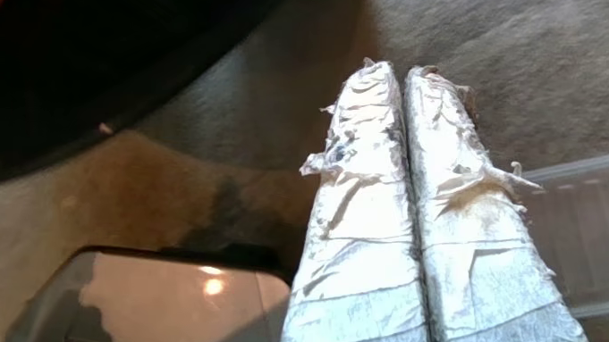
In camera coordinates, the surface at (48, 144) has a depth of 45.3 cm.
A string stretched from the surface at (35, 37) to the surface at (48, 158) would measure 9.9 cm.
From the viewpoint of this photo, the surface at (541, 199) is 71.7 cm away.
